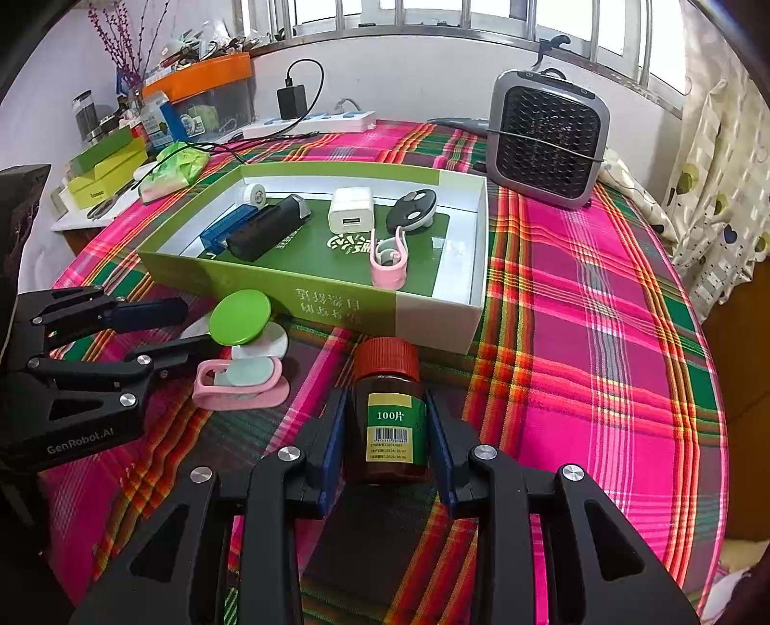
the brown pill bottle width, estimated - 27 mm
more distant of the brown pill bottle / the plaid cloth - the plaid cloth
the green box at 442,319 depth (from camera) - 127 mm
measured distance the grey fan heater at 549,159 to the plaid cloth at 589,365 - 195 mm
